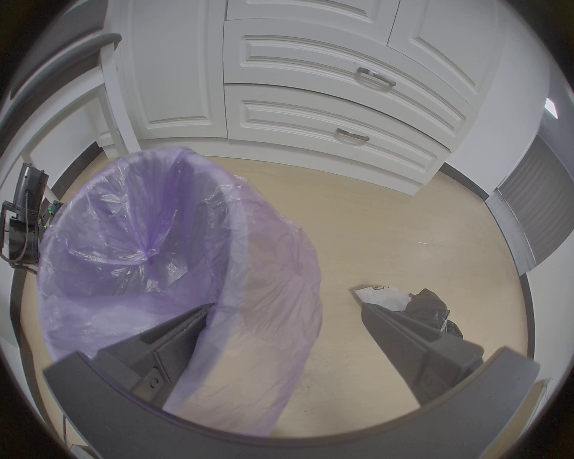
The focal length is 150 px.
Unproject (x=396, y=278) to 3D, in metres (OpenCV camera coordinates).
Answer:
(0.289, 0.129, 0.347)

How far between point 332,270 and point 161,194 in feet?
1.137

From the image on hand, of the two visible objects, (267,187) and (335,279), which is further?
(267,187)

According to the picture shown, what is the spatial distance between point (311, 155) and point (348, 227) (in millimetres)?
280

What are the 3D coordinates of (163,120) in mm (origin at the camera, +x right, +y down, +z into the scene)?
(-445, -393, 385)

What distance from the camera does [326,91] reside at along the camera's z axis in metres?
0.320

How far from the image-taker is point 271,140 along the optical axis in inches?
18.13

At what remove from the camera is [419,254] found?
0.403m

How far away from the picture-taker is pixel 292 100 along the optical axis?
35.3 centimetres

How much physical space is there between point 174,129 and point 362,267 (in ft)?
2.457

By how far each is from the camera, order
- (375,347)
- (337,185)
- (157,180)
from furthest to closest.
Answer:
(337,185) → (375,347) → (157,180)

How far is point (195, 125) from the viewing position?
41.2cm

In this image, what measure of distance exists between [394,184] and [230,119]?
65.3 centimetres

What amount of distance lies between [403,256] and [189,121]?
81.2cm

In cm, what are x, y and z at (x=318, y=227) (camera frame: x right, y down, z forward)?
(8.3, -0.6, 40.7)

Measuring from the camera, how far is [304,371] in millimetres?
220

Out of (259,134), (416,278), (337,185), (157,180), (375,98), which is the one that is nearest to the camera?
(157,180)

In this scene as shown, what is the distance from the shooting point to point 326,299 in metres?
0.304

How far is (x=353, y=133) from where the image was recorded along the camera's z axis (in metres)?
0.403

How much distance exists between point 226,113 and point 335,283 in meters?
0.563

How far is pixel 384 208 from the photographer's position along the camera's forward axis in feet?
1.628

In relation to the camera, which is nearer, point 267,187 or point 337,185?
point 267,187

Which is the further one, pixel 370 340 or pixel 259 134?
pixel 259 134
